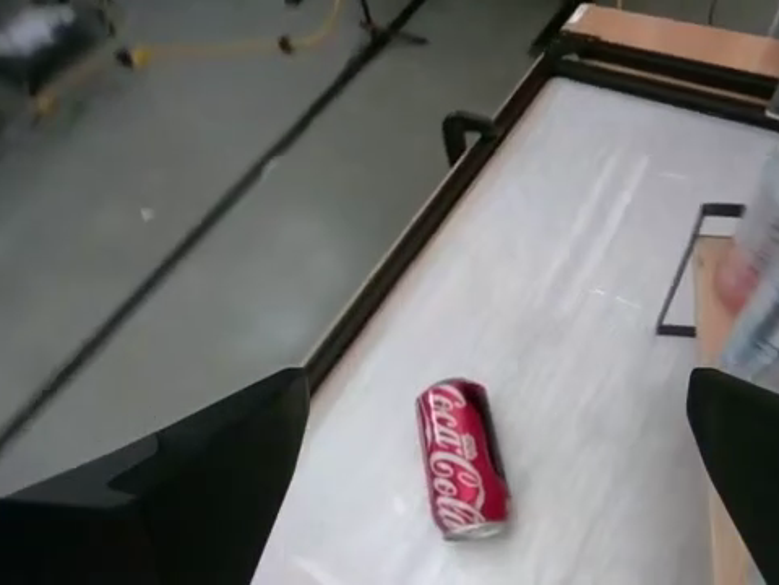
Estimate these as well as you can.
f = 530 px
How far ahead of your fingertips is the red cola can near 466,485, counting only the way the gripper faces (cm)? A rough figure will do.
=> 23 centimetres.
For the hand to aim right at the red cola can near 466,485, up or down according to its camera?
=> Down.
